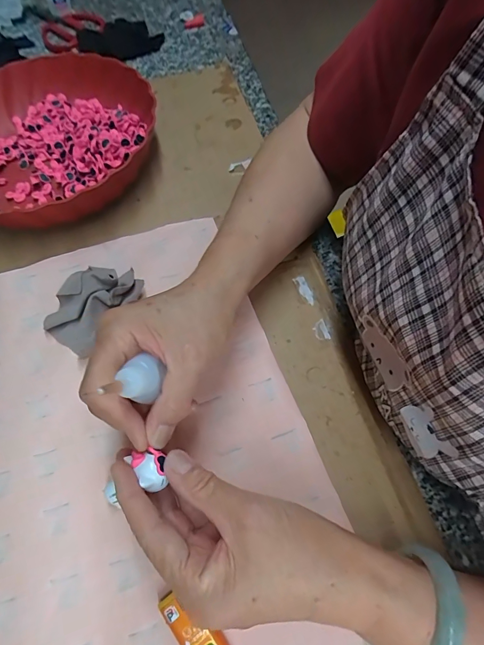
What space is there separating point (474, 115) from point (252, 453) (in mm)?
224

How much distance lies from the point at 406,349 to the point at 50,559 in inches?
10.46

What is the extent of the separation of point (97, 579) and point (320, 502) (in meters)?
0.161

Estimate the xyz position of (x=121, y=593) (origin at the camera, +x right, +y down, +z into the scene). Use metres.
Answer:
(-0.080, 0.180, 0.212)

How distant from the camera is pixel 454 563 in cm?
23.6

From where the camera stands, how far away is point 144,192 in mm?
403

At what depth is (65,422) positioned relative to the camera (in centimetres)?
27.2

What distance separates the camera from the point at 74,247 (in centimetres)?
36.8

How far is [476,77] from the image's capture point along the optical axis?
0.607ft

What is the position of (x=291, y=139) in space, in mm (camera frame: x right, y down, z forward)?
(39, -150, 338)

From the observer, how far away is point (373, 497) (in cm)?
25.1

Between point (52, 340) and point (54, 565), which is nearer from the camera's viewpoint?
point (54, 565)

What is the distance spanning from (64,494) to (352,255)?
0.267m

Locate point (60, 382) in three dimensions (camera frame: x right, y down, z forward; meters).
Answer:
(-0.154, 0.052, 0.289)

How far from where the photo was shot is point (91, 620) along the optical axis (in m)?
0.204

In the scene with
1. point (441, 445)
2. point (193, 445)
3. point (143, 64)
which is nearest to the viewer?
point (441, 445)

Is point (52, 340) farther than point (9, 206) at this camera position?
No

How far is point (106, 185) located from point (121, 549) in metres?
0.310

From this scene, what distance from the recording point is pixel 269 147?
1.140 feet

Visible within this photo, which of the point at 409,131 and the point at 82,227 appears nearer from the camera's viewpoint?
the point at 409,131

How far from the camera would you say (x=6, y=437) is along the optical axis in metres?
0.265

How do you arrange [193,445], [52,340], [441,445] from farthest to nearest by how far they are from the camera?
[52,340], [193,445], [441,445]

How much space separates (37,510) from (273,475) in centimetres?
17.4
